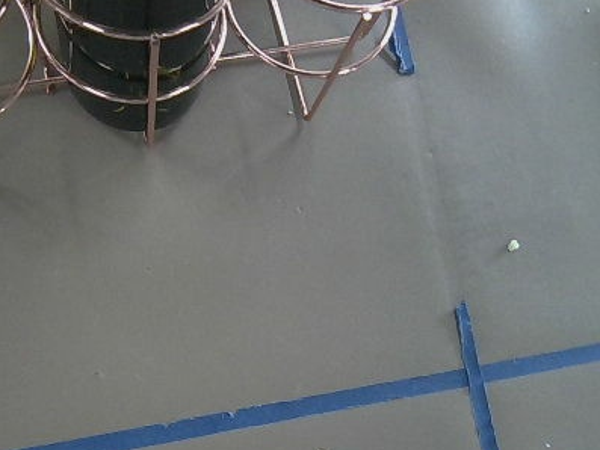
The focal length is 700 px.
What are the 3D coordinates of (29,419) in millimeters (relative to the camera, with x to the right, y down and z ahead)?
(-128, 92, 323)

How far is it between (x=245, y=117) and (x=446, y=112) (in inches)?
4.73

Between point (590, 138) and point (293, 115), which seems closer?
point (293, 115)

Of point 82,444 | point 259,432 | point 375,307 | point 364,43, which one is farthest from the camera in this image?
point 364,43

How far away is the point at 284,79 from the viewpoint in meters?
0.401

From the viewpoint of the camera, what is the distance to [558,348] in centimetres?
40.0

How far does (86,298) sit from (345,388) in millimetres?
140

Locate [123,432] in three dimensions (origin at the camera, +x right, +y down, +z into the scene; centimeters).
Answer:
(-8.6, 10.1, 33.2)

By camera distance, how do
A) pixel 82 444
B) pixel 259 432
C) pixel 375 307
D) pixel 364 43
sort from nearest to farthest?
1. pixel 82 444
2. pixel 259 432
3. pixel 375 307
4. pixel 364 43

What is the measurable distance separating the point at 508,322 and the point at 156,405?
198mm

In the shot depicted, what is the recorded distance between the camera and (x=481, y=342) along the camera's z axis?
39.0 centimetres

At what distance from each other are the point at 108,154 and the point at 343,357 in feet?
0.535

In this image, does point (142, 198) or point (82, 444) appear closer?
point (82, 444)

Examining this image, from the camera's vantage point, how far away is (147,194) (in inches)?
14.36

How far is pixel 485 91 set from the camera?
0.432 m

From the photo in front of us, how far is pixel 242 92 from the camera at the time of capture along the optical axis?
0.392 metres

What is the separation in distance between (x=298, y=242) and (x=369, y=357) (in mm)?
72

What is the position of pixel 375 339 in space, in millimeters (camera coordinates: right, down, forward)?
(40, 61, 376)

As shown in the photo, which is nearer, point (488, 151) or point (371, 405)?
point (371, 405)

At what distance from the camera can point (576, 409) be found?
39.4 cm

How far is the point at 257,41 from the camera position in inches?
15.86

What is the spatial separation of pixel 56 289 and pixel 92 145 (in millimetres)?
78

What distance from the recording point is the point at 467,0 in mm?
444
